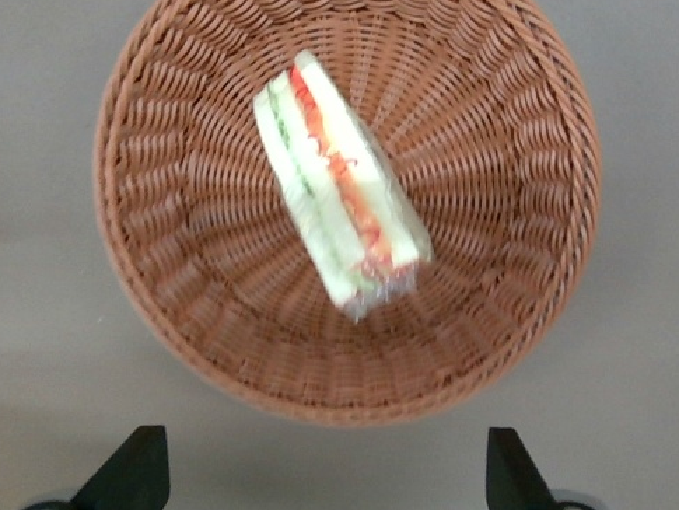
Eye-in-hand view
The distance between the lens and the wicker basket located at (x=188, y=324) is 356 millimetres.
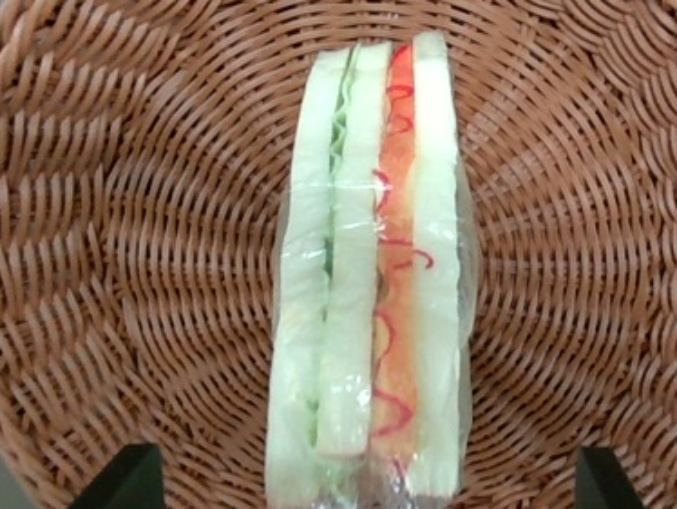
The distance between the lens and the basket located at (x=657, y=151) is 243 millimetres.
